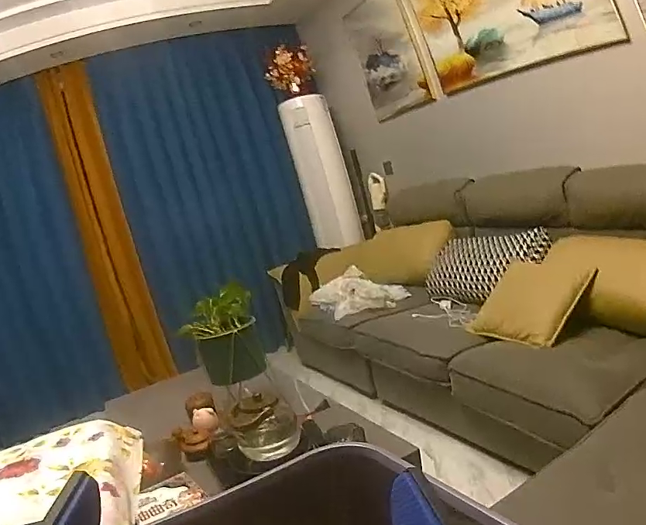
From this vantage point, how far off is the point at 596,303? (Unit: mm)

1438 mm

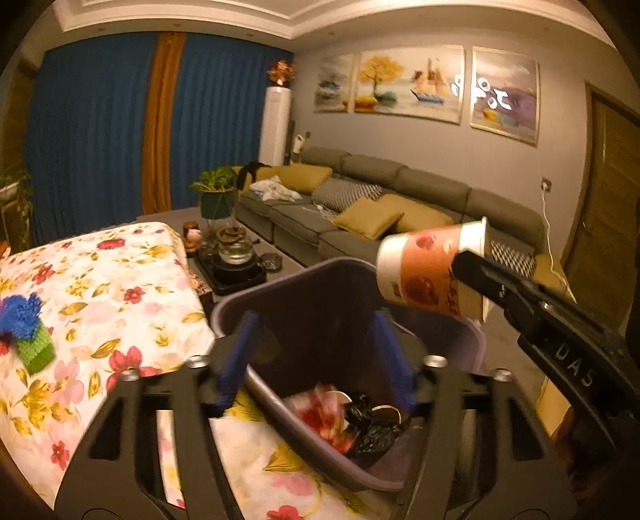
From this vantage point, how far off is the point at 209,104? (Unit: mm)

2434 mm

